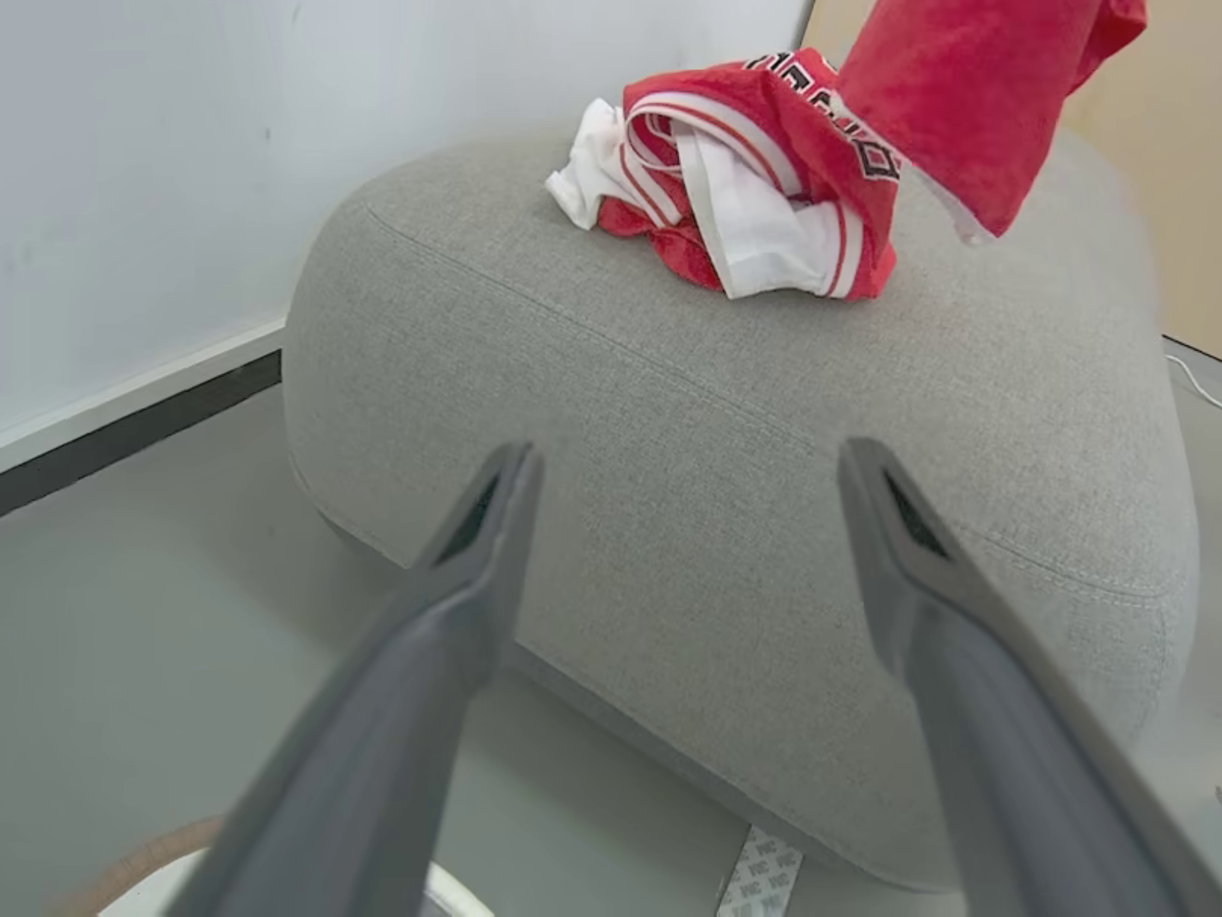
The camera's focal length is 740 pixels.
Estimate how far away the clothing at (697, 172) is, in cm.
41.5
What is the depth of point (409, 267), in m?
0.414
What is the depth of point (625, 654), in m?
0.425
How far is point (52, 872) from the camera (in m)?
0.395
